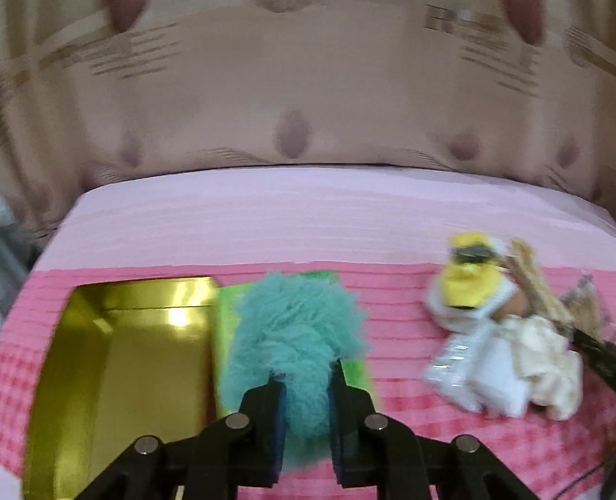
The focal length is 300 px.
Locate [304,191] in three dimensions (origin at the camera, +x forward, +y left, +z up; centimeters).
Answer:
(42.2, 0.4, 8.5)

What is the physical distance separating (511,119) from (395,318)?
0.384 meters

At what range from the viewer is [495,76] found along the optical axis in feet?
1.043

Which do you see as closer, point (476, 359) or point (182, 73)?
point (476, 359)

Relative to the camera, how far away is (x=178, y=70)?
35.4 cm

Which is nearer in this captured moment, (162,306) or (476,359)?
(476,359)

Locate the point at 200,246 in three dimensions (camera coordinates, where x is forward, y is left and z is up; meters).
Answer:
(0.351, 0.132, 0.006)

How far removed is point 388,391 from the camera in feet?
0.727

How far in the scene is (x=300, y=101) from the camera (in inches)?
15.78

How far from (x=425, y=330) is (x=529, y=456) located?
0.545 ft

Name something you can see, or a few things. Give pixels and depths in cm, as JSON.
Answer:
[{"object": "glossy gold metal tin", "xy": [126, 366], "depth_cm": 23.4}, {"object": "shaggy teal fur puff", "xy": [296, 337], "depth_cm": 12.4}]

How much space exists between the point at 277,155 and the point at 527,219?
0.422 m

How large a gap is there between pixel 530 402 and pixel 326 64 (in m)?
0.472

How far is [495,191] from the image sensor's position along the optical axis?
436mm

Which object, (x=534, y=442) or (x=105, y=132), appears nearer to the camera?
(x=534, y=442)

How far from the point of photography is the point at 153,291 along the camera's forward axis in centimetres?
26.4

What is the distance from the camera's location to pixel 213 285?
9.82 inches

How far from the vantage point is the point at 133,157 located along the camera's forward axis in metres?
0.454
